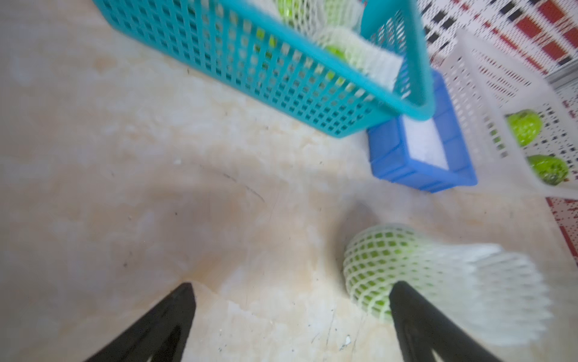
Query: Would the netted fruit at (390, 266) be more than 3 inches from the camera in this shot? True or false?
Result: True
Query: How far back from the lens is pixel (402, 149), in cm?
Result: 23.4 centimeters
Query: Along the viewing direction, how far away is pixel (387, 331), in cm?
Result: 21.0 centimeters
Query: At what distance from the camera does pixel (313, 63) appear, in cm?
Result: 16.6 centimeters
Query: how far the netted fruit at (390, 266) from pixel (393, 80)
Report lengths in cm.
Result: 16.8 centimeters
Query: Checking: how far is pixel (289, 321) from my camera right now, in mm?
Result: 176 millimeters
